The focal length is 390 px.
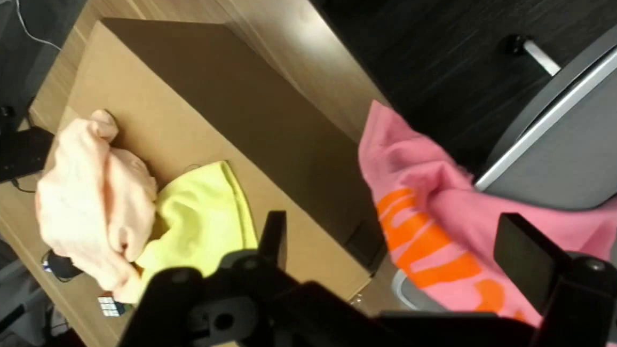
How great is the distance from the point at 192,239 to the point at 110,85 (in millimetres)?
230

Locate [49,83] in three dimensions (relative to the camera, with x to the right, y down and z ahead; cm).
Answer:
(-64.3, -22.4, 98.9)

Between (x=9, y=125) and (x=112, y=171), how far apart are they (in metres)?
2.60

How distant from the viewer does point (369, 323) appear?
8.5 centimetres

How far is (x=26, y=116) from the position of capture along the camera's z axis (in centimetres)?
106.5

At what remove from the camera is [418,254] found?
280mm

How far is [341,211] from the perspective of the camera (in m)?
0.50

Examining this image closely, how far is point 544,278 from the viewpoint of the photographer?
0.412ft

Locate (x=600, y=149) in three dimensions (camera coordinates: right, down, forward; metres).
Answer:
(0.180, -0.015, 0.237)

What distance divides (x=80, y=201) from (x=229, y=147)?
0.733 feet

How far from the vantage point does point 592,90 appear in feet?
0.74

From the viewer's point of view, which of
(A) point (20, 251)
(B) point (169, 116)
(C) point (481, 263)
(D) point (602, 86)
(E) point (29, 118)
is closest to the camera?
(D) point (602, 86)

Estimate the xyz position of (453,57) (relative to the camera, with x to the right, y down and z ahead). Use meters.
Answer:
(0.477, -0.379, 1.270)

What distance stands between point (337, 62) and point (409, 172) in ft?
1.40

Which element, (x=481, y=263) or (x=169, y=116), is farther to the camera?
(x=169, y=116)

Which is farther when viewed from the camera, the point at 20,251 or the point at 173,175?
the point at 20,251

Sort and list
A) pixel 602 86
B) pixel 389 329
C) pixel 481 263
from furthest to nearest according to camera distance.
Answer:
pixel 481 263 > pixel 602 86 > pixel 389 329

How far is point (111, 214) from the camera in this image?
50.4cm

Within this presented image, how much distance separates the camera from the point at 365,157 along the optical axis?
1.263 feet

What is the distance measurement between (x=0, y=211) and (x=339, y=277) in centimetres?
130.5

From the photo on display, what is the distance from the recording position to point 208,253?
0.51m

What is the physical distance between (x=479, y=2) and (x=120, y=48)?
110.4cm

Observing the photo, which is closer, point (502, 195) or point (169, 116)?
point (502, 195)
